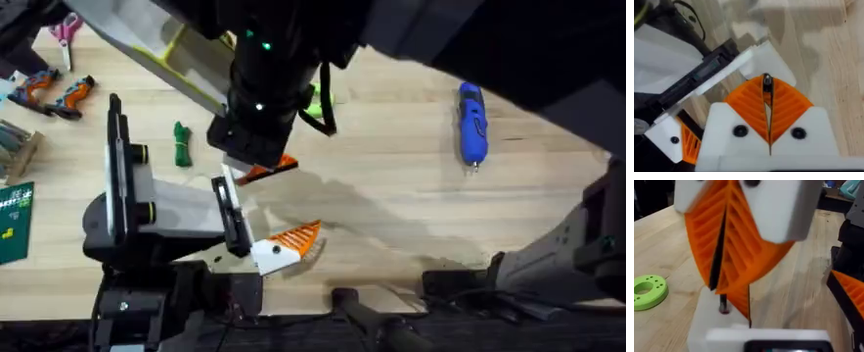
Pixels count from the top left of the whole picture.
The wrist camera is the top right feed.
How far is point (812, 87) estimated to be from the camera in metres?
0.40

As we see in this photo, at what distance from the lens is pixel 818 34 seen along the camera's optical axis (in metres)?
0.36

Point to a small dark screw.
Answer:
(767, 81)

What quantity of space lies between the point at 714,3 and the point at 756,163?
33.3cm

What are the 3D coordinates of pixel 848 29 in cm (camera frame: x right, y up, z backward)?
(17.5, 10.0, -35.7)

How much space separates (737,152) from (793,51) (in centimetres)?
30.1

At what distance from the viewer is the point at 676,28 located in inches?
7.87

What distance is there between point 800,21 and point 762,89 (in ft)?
0.80

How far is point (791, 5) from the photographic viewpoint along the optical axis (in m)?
0.36

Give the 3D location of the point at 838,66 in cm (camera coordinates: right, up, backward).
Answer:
(16.6, 3.6, -37.8)

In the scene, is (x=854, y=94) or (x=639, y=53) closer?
(x=639, y=53)

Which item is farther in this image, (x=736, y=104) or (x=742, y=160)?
(x=736, y=104)

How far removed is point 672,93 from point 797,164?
0.16m

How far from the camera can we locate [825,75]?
15.21 inches

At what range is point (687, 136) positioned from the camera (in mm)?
262

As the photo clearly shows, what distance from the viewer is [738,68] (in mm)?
209

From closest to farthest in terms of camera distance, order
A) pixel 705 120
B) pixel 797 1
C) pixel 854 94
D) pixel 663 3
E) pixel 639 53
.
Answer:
1. pixel 639 53
2. pixel 663 3
3. pixel 797 1
4. pixel 854 94
5. pixel 705 120

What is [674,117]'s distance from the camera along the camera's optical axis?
25.4 centimetres
